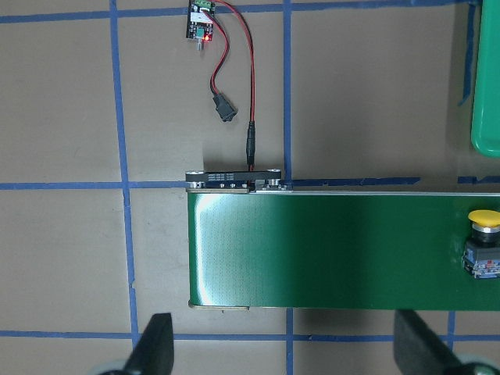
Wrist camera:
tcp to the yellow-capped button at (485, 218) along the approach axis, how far 27.6 centimetres
